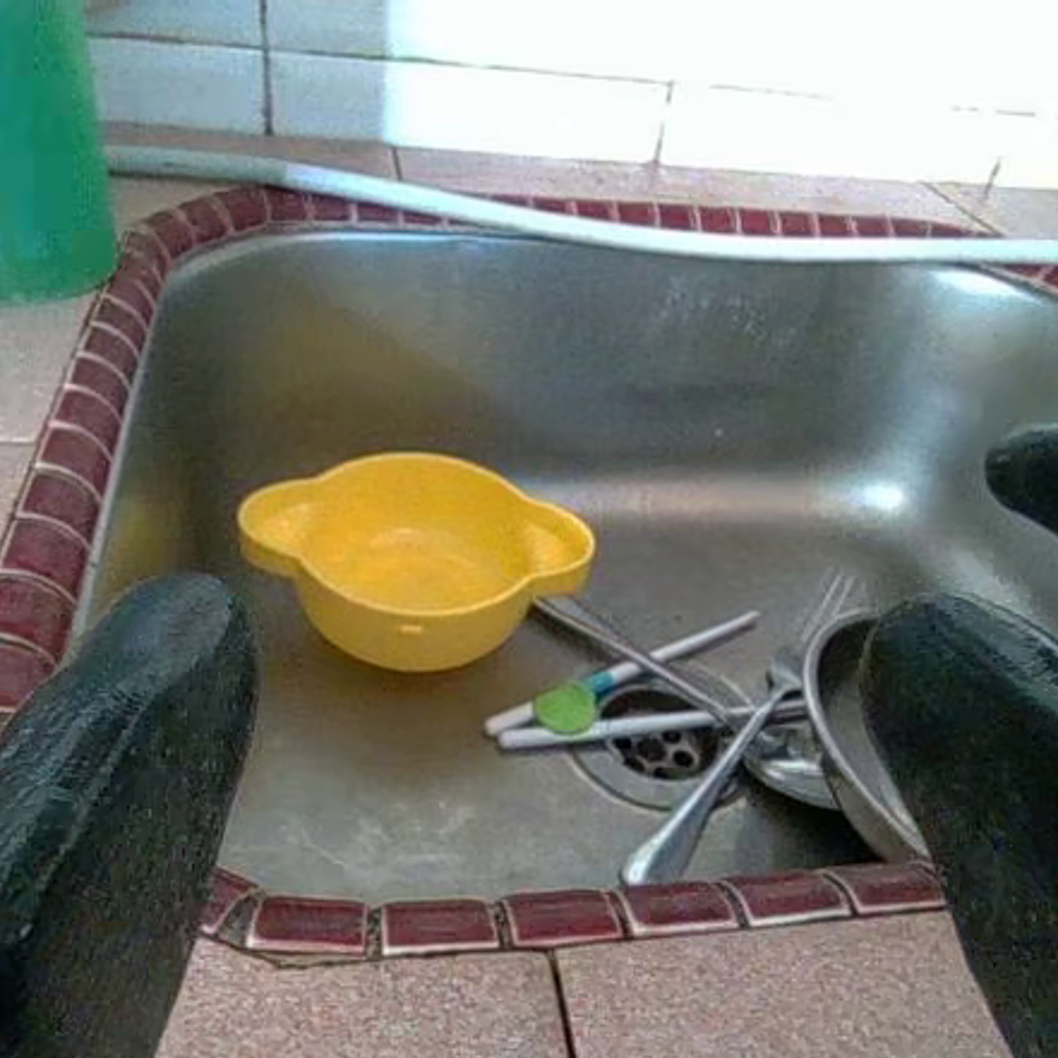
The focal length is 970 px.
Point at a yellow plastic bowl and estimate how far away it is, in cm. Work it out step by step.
Pixel: (416, 557)
Edges: (253, 562), (588, 562)
Size in the image = 588 − 253 = 335 px
Physical size ≈ 13.4 cm
Depth = focal length × physical size ÷ size in the image = 970 × 13.4 ÷ 335 = 38.8 cm
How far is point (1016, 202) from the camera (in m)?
0.498
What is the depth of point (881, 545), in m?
0.495
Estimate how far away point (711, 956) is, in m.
0.149
